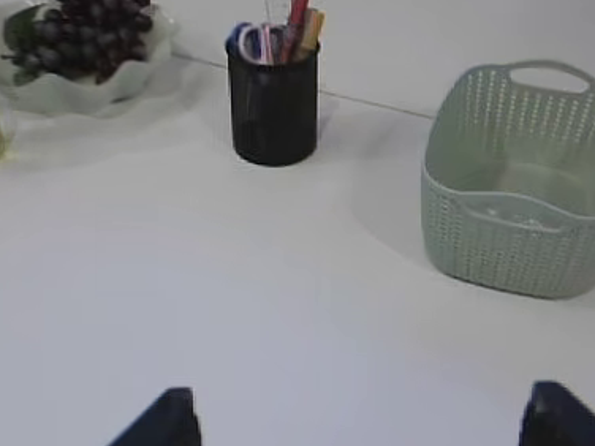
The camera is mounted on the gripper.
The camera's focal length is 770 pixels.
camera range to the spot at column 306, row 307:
56.9 centimetres.
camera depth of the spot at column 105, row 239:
63.7 centimetres.
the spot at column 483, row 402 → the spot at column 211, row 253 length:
24.4 centimetres.
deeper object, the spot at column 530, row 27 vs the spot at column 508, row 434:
The spot at column 530, row 27.
